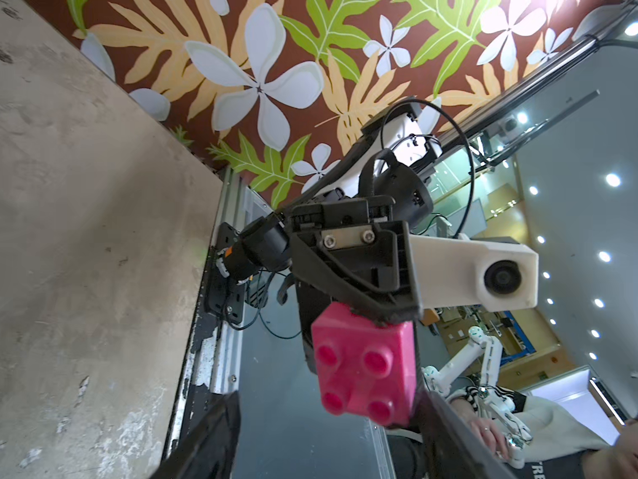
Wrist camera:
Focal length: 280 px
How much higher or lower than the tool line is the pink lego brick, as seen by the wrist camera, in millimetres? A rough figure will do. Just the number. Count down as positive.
-19
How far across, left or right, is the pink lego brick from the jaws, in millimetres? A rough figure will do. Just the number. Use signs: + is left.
-9
